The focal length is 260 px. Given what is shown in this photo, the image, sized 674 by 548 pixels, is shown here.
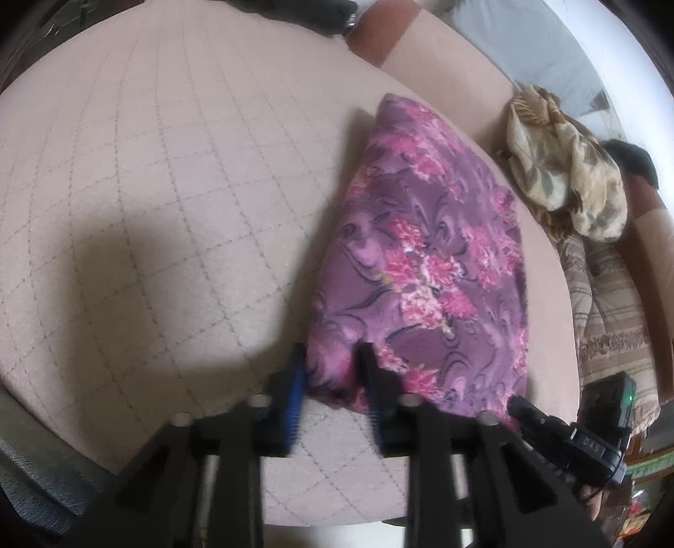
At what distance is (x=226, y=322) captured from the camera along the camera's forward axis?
12.8 centimetres

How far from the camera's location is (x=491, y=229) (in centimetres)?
22.8

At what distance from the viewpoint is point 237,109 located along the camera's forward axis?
182 mm

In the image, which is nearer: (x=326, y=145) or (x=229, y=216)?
(x=229, y=216)

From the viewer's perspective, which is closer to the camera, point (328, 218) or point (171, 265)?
point (171, 265)

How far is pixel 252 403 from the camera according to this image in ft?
0.247

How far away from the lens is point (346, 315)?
0.122m

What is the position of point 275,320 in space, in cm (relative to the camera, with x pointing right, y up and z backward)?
(-3.3, -2.1, -14.1)

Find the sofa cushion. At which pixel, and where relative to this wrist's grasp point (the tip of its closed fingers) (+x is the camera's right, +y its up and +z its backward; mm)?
(148,190), offset (-118, 93, 5)

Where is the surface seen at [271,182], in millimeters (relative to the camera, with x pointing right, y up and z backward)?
(-45, 71, -171)

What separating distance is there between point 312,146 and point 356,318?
162 millimetres

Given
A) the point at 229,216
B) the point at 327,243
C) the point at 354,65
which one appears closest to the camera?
the point at 229,216

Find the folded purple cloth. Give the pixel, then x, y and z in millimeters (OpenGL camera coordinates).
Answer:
(426, 261), at (57, 13, -155)

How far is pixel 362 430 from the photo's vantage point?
0.462 feet

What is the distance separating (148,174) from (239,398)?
15.1 cm

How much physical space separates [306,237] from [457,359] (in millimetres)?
125

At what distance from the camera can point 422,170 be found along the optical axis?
18.1cm

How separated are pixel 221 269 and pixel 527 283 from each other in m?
0.434

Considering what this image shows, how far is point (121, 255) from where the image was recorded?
10.8cm
